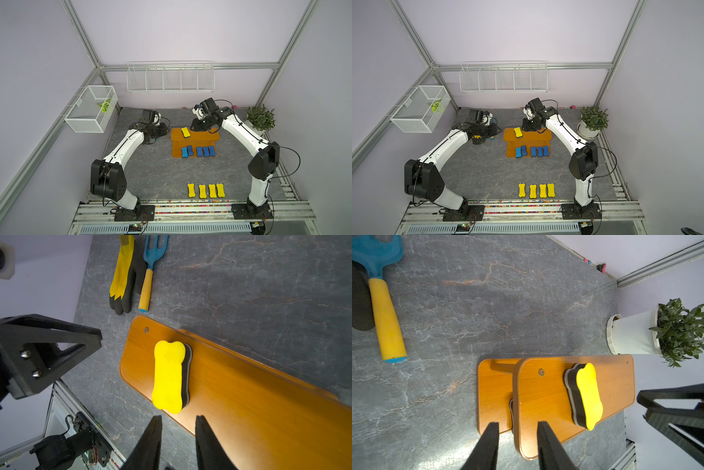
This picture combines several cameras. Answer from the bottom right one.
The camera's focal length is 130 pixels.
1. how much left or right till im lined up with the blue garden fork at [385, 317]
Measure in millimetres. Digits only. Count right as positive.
-166
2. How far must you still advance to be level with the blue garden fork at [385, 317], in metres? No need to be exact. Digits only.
0.11
